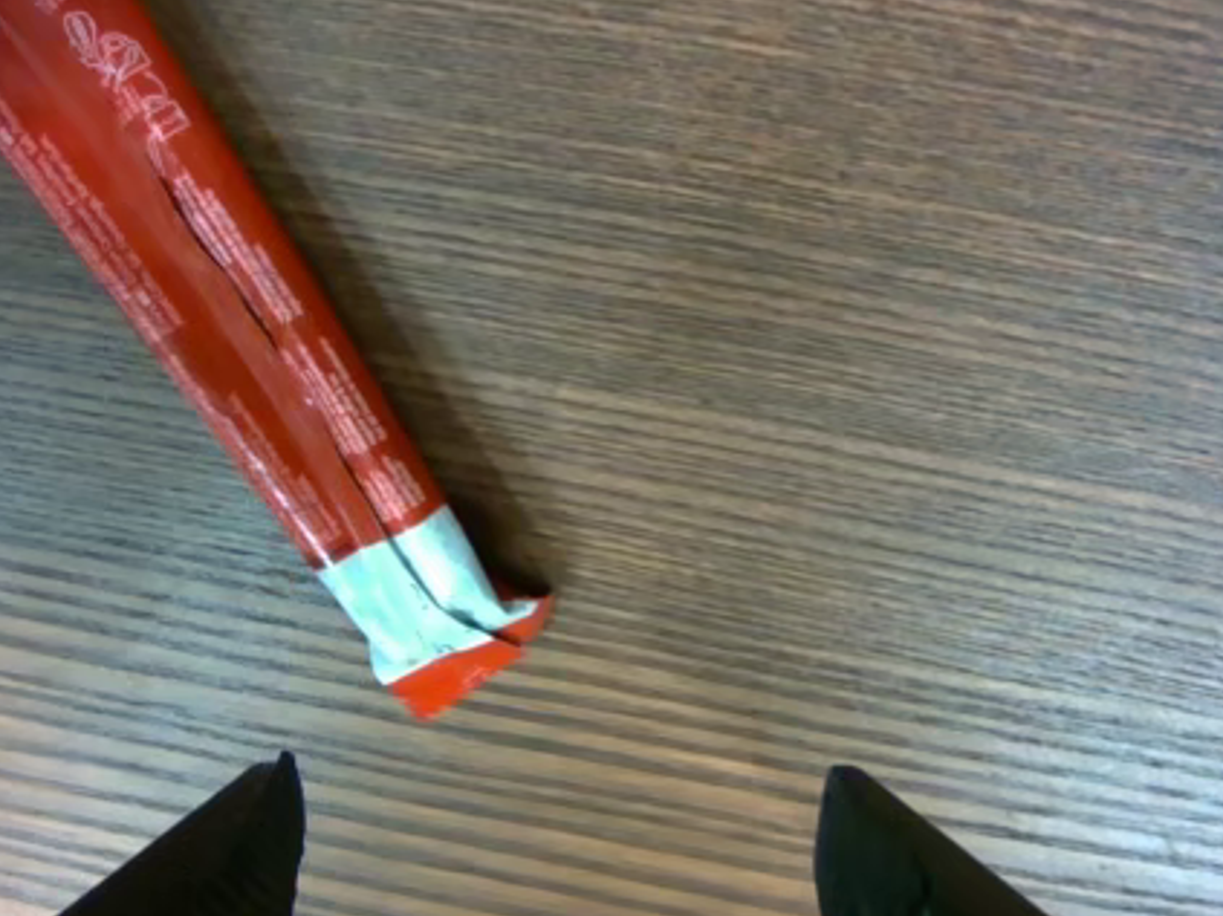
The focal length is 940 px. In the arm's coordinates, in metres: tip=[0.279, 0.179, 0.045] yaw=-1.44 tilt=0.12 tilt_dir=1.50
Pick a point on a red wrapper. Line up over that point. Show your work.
Red wrapper: pixel (24, 18)
Going straight down, the gripper lands at: (601, 546)
Error right in the image ~ -0.072 m
Error up in the image ~ 0.075 m
Image right, in the arm's axes = (cos(yaw), sin(yaw)) = (cos(-1.44), sin(-1.44)) = (0.130, -0.991)
Image up, in the arm's axes = (-sin(yaw), cos(yaw)) = (0.991, 0.130)
Move = error right * image right + error up * image up = -0.072 * (0.130, -0.991) + 0.075 * (0.991, 0.130) = (0.065, 0.081) m
Goal = tip + move = (0.279, 0.179) + (0.065, 0.081) = (0.344, 0.260) m
Length of the move = sqrt(0.065**2 + 0.081**2) = 0.104 m
Lined up to begin with (within 0.02 m)? 0.104 >= 0.02, so no
